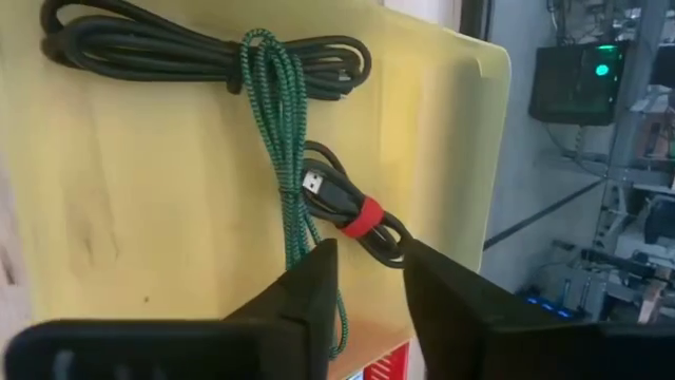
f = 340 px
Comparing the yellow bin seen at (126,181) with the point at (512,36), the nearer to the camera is the yellow bin seen at (126,181).
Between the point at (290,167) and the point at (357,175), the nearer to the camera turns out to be the point at (290,167).
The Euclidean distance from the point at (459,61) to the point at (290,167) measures fifteen centimetres.
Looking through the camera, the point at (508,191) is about two hundred forty-three centimetres away.
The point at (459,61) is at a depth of twenty-three centimetres.
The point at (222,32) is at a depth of seventeen centimetres.
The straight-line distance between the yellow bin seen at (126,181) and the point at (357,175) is fifteen centimetres.
